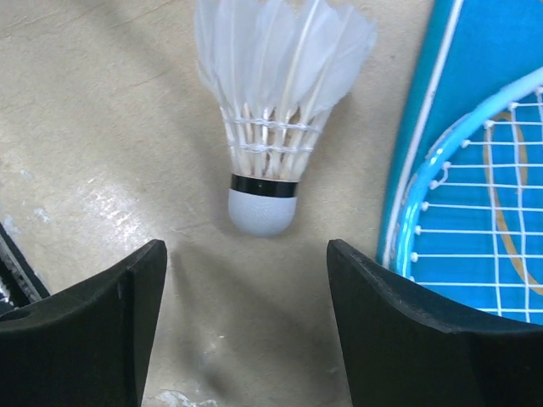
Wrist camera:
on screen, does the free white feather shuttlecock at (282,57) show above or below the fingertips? Above.
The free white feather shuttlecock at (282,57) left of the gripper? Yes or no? No.
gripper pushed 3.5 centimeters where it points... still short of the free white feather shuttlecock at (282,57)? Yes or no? No.
